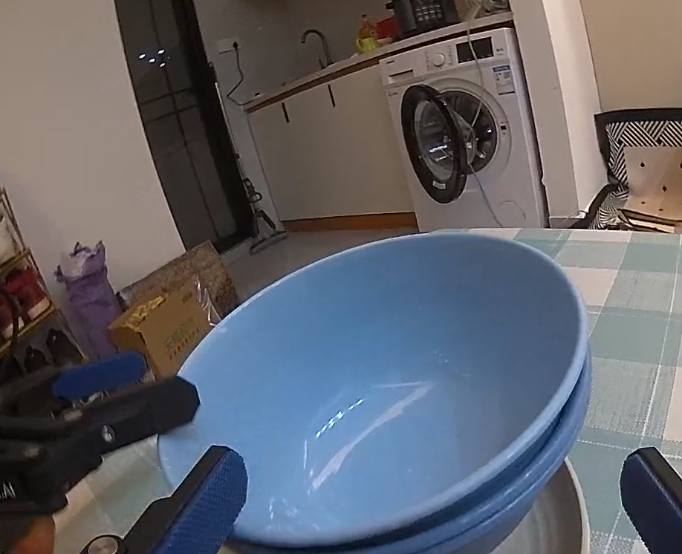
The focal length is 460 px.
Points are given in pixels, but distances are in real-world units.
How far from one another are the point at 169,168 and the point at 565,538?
2.709m

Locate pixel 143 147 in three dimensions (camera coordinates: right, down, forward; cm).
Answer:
(-85.1, -55.0, 174.1)

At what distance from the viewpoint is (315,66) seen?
2831 mm

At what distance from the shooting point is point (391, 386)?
231mm

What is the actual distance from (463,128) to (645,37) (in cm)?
99.0

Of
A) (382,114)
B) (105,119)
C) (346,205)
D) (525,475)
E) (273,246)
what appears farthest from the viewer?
(273,246)

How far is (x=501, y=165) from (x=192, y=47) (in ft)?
6.653

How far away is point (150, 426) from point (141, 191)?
6.038 ft

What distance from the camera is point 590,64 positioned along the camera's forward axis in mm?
1646

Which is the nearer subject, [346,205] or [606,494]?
[606,494]

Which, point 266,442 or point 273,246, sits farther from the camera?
point 273,246

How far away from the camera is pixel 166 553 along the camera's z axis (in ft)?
0.232

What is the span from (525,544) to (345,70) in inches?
88.59

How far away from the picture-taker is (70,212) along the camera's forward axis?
5.099 feet

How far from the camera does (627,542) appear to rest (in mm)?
155

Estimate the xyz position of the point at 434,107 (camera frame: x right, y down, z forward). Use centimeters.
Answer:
(33.0, -64.9, 161.8)

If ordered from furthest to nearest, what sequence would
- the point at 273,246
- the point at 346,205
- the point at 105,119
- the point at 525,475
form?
1. the point at 273,246
2. the point at 346,205
3. the point at 105,119
4. the point at 525,475

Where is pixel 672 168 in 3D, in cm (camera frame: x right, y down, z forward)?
(144.1, -53.9, 160.1)

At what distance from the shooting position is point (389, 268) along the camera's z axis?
0.777ft

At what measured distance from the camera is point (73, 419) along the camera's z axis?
0.423 ft

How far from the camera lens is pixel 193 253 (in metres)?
1.907

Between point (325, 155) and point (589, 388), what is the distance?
244.8cm

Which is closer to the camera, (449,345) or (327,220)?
(449,345)
